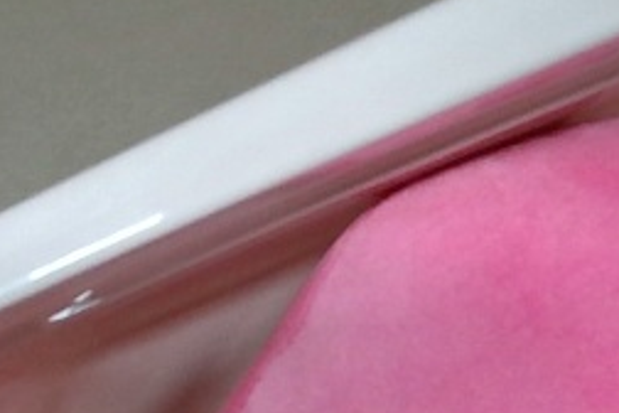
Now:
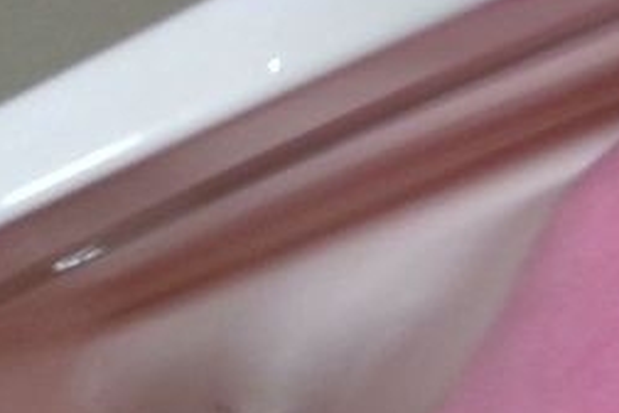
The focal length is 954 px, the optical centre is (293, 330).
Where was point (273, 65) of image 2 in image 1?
[205, 191]
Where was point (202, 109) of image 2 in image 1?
[151, 224]
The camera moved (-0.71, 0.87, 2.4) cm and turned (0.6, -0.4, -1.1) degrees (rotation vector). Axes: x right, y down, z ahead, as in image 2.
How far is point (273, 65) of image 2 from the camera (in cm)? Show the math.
In image 1: (205, 191)
Lens distortion: small
With the camera's turn undone = (205, 191) rotated by (-0.6, 0.4, 1.1) degrees = (214, 200)
Disparity in y = 200 - 65 = 135 px
Pixels from centre = 200 - 330 = -130 px
Depth = (focal length * move down - pixels from centre * move ahead) / disparity = (954 * 0.87 - (-130) * 2.4) / 135 = (829.98 - (-312)) / 135 = 1141.98 / 135 = 8.5 cm
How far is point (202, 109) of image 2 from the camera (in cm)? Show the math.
In image 1: (151, 224)
Lens distortion: small
With the camera's turn undone = (151, 224) rotated by (-0.6, 0.4, 1.1) degrees = (160, 232)
Disparity in y = 232 - 109 = 123 px
Pixels from centre = 232 - 330 = -98 px
Depth = (focal length * move down - pixels from centre * move ahead) / disparity = (954 * 0.87 - (-98) * 2.4) / 123 = (829.98 - (-235.2)) / 123 = 1065.18 / 123 = 8.7 cm
